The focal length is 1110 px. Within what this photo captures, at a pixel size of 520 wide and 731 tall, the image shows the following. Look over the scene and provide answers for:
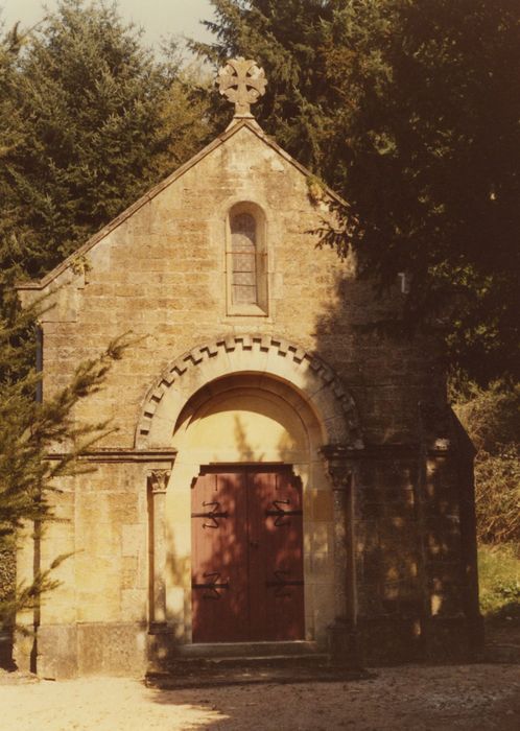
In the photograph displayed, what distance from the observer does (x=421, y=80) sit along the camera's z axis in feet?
34.3

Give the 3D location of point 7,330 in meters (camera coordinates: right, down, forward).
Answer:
(-1.87, -0.26, 8.27)

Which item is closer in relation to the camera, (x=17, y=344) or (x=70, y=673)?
(x=70, y=673)

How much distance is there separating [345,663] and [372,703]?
7.83 feet

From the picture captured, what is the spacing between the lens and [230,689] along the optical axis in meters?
13.0

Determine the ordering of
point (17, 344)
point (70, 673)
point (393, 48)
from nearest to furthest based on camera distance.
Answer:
1. point (393, 48)
2. point (70, 673)
3. point (17, 344)

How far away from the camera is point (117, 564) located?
14383mm

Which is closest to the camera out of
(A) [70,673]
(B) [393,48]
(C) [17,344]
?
(B) [393,48]

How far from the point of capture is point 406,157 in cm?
1047

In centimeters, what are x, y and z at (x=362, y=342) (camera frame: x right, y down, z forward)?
(141, -32, 1523)

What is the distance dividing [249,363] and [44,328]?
277 cm

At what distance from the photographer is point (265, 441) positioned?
15.4 m

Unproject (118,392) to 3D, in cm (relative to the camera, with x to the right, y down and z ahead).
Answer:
(-188, 35, 1477)

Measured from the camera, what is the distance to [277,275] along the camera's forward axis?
1530 cm

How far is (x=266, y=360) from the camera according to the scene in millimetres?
15055

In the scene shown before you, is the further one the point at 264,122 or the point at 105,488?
the point at 264,122

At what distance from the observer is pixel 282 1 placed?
88.9ft

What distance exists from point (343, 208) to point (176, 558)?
5726mm

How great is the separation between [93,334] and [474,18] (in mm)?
6885

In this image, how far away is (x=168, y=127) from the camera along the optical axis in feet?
87.2

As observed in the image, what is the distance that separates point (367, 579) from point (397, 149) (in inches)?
244

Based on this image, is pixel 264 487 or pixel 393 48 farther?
pixel 264 487

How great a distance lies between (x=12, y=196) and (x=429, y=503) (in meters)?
13.3
